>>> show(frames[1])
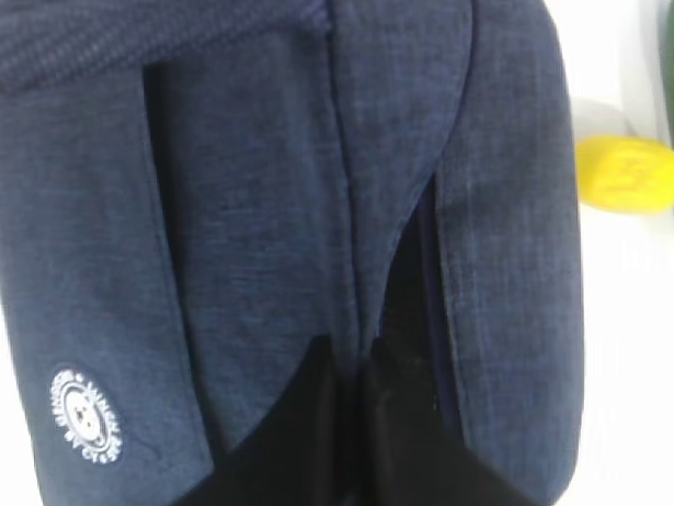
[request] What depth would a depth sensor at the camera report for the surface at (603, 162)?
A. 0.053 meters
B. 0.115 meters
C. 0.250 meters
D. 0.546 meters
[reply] C
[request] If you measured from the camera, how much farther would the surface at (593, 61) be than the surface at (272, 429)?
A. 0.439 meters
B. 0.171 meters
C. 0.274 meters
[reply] B
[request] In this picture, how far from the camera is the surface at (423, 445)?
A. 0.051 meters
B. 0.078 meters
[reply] B
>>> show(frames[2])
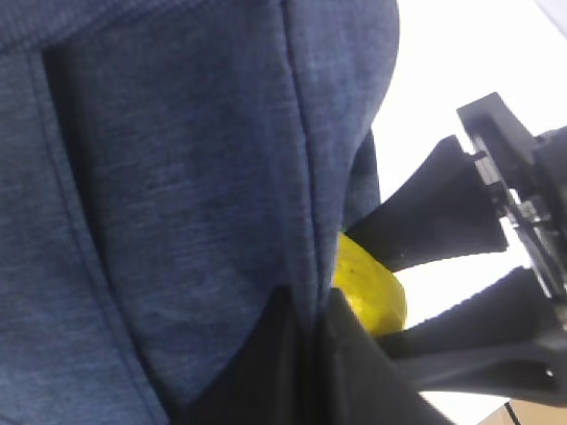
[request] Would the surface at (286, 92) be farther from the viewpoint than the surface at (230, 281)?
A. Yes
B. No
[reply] B
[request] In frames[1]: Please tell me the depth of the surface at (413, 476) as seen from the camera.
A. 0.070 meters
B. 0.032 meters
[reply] A
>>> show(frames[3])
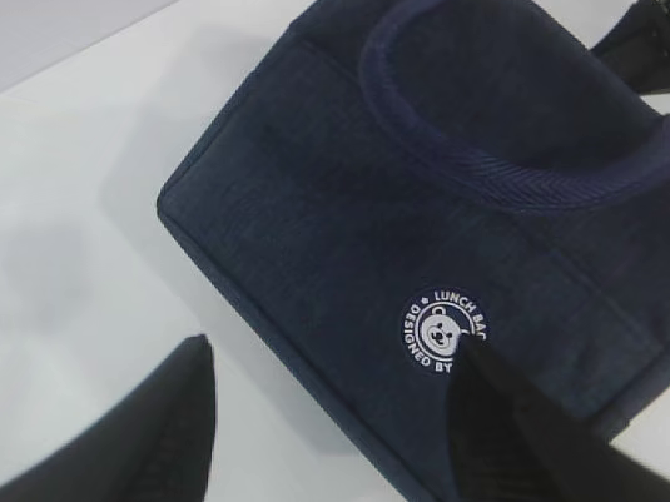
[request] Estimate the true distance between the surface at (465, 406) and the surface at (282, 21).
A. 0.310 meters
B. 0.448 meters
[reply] B
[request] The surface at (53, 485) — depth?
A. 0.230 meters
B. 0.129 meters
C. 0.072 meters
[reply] C
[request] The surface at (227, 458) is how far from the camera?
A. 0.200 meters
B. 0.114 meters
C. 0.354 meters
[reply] C
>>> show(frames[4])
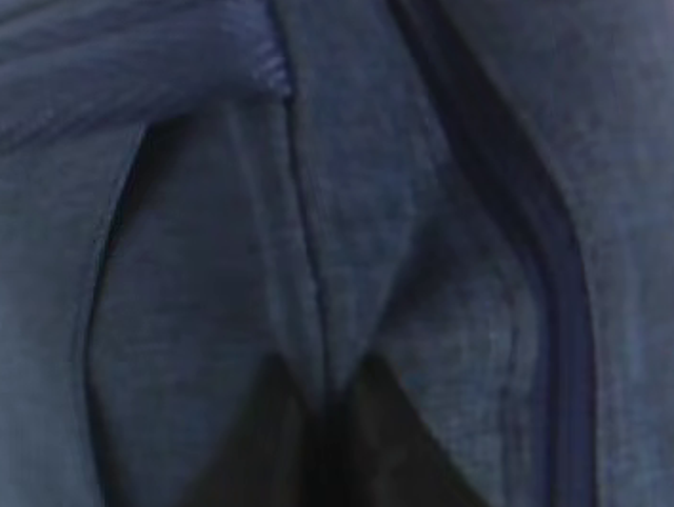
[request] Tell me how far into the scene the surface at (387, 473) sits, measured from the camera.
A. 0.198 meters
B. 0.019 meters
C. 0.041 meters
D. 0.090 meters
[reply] D
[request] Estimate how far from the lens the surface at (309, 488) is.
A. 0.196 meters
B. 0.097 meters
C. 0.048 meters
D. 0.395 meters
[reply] B
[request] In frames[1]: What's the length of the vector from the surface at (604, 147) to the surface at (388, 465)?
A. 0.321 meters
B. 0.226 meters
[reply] B
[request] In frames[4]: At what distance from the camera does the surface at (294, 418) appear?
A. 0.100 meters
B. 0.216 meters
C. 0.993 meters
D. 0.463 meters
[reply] A
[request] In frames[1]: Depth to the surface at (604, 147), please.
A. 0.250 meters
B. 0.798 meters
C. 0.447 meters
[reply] A
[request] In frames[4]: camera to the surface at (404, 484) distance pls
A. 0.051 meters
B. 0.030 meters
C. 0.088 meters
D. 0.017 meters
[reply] C
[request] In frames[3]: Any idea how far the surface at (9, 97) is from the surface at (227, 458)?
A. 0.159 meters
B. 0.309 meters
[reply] B
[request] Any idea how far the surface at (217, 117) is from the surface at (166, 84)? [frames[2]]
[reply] 0.012 meters
